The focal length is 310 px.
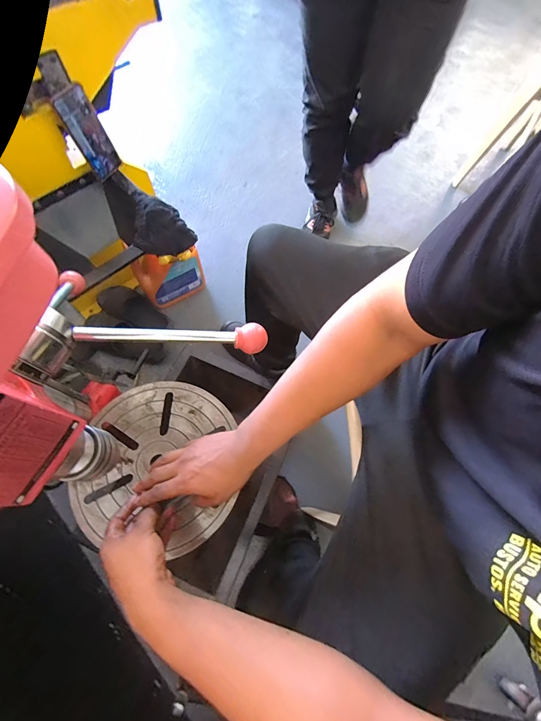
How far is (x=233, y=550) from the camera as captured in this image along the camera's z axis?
0.724 metres

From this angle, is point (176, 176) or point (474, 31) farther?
point (474, 31)

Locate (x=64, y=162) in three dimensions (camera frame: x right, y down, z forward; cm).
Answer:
(-47.7, -45.8, 71.9)

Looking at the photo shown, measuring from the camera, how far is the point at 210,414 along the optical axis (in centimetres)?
55.3

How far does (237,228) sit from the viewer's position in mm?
1191

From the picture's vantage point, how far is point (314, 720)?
0.870 feet

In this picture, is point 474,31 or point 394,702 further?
point 474,31

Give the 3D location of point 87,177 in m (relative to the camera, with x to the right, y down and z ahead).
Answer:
(-0.448, -0.448, 0.759)

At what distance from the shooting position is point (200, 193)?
1.250m

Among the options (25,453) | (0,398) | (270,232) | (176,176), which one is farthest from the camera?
(176,176)

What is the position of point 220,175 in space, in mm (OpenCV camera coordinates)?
(-208, -775, 1299)

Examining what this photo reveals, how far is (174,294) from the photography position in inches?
40.32

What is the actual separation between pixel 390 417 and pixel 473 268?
0.837 ft

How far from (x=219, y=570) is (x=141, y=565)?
425mm

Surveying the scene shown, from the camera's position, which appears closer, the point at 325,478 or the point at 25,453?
the point at 25,453

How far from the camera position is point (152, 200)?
27.94 inches

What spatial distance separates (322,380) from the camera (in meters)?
0.347

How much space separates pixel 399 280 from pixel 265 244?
0.992 ft

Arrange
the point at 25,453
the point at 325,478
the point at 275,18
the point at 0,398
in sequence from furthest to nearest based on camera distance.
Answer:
1. the point at 275,18
2. the point at 325,478
3. the point at 25,453
4. the point at 0,398

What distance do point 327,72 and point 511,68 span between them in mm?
1546

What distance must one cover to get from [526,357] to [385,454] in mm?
253

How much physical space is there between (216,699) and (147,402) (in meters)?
0.395

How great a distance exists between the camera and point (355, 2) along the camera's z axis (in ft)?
2.058
